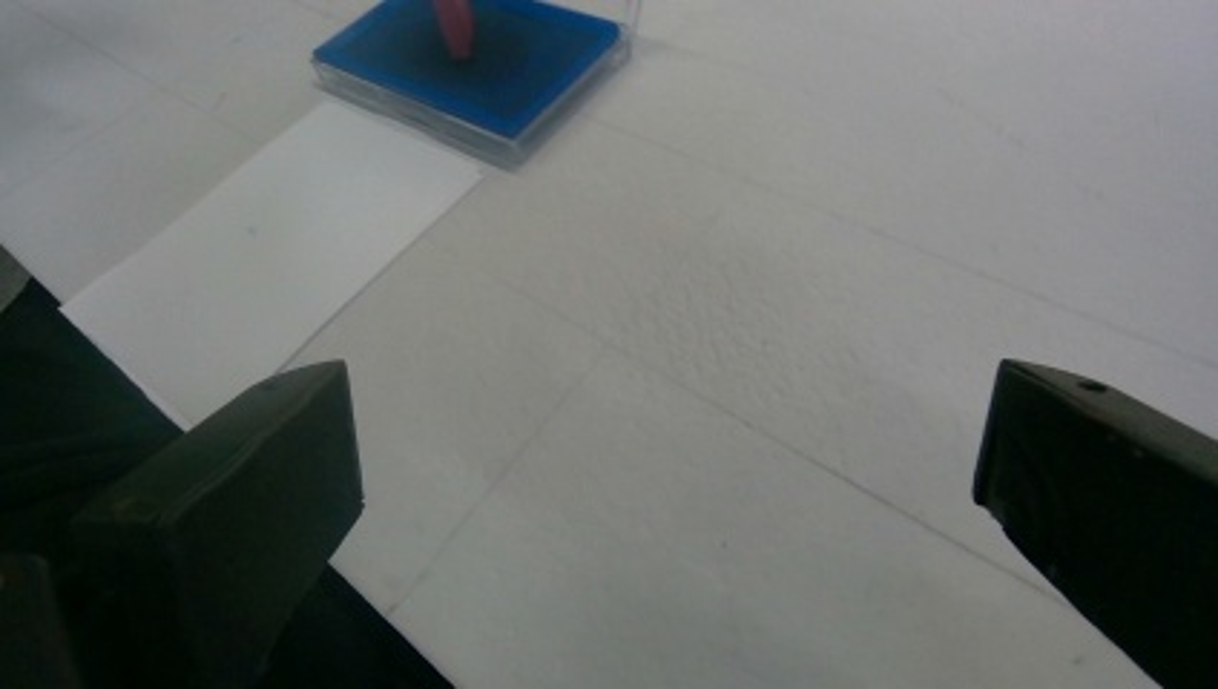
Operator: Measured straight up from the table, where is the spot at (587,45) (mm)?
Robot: approximately 17 mm
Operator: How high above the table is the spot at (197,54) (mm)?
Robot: approximately 0 mm
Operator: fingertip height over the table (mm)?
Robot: approximately 85 mm
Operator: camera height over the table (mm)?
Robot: approximately 184 mm
